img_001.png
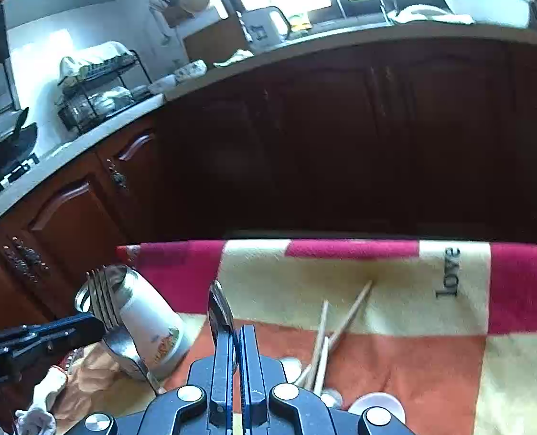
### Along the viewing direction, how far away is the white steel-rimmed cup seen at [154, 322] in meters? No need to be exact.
0.29 m or so.

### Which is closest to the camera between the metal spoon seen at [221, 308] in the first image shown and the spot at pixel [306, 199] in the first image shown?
Closer: the metal spoon seen at [221, 308] in the first image shown

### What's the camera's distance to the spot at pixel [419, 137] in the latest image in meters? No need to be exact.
About 0.79 m from the camera.

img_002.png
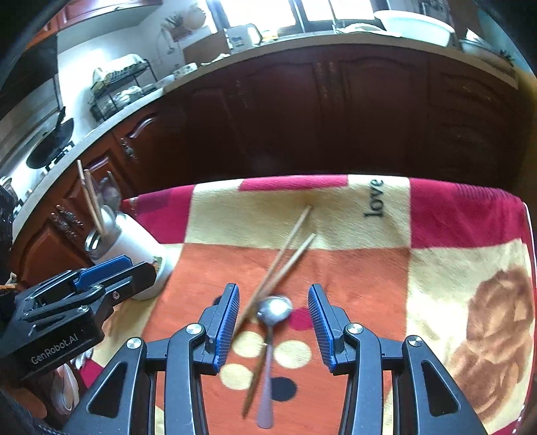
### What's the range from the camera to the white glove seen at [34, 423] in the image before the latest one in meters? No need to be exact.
Depth: 0.24 m.

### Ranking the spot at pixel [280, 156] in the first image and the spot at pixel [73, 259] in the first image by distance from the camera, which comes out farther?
The spot at pixel [280, 156] in the first image sits farther back.

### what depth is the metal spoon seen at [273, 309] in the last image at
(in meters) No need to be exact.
That's 0.22 m.

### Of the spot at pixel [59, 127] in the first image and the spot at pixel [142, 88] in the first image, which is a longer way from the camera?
The spot at pixel [142, 88] in the first image is more distant.

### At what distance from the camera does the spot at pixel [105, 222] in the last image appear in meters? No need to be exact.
Looks like 0.21 m.

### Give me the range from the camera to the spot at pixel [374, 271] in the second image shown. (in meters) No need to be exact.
Depth: 0.22 m.

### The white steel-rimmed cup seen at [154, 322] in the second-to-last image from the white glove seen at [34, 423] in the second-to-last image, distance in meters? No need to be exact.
About 0.26 m.

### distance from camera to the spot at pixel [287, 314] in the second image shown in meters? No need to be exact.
I'd estimate 0.22 m.

